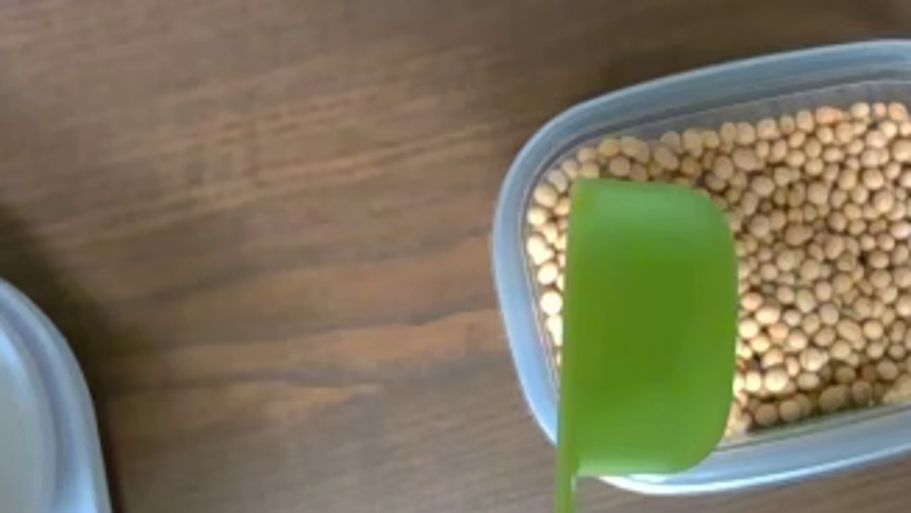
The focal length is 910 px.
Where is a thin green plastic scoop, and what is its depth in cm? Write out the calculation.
Position in the image: (650, 310)
Edges: (561, 429), (720, 435)
Span in the image = √((720 - 561)² + (435 - 429)²) = 159 px
Actual span ≈ 2.0 cm
Distance = focal length · actual span / span in the image = 910 · 2.0 / 159 = 11.4 cm
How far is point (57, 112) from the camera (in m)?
0.34
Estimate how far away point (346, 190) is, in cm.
33.4
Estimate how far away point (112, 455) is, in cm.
32.4
